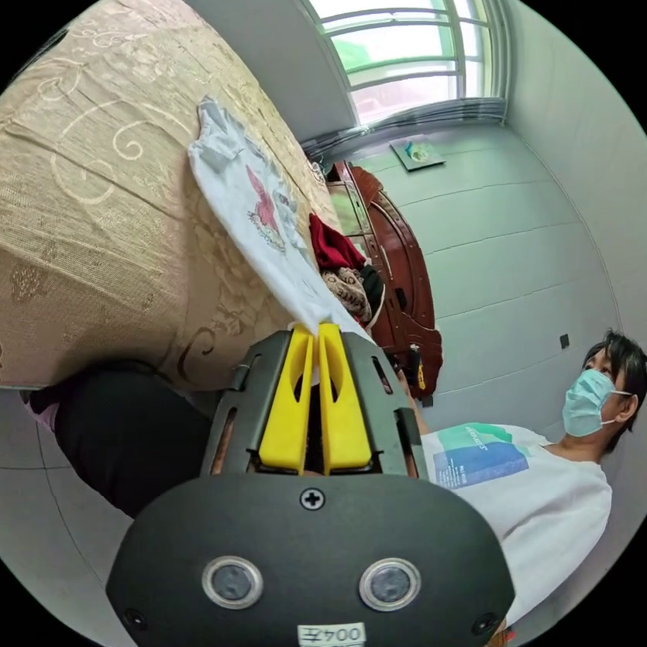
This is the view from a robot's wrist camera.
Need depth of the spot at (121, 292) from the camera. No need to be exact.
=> 0.15 metres.
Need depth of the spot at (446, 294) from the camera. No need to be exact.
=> 1.50 metres.
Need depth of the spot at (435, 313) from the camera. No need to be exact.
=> 1.51 metres.
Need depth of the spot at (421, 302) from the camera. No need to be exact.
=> 1.48 metres.
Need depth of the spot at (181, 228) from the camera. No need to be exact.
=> 0.24 metres.
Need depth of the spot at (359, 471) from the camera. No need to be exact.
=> 0.06 metres.
